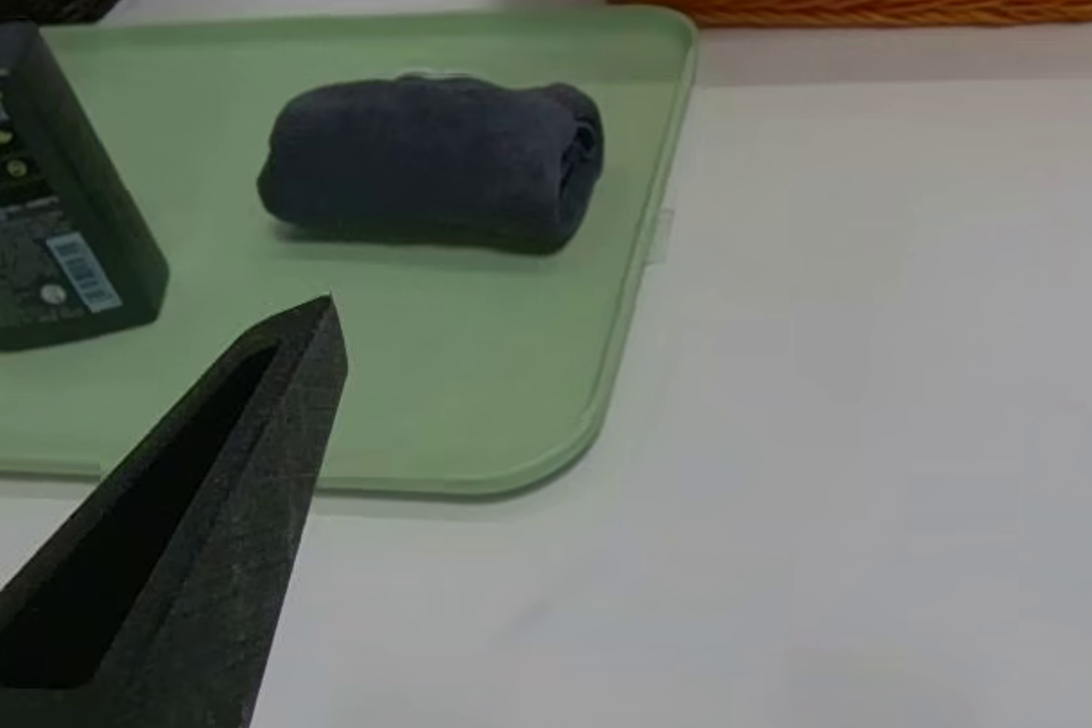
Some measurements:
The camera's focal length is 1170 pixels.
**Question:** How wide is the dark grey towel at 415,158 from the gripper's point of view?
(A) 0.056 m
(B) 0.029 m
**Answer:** A

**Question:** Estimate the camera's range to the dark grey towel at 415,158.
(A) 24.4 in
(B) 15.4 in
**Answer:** B

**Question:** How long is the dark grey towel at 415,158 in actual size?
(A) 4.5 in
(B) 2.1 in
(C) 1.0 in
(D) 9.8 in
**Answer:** A

